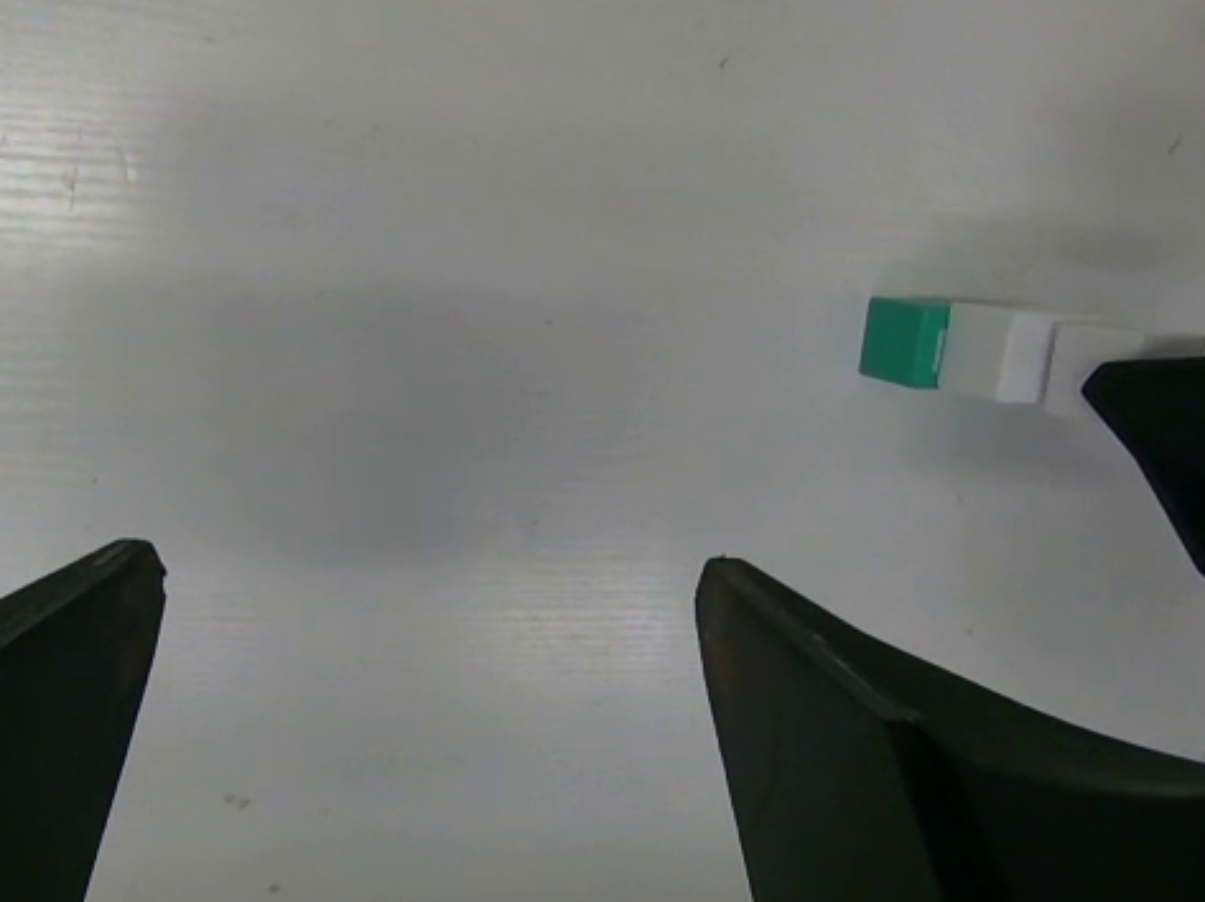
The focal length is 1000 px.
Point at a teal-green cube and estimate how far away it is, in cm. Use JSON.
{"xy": [903, 347], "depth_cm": 35.7}
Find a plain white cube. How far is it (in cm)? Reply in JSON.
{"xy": [999, 347], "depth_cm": 32.6}
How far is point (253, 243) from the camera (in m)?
0.307
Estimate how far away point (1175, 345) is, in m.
0.299
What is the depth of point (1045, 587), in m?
0.433
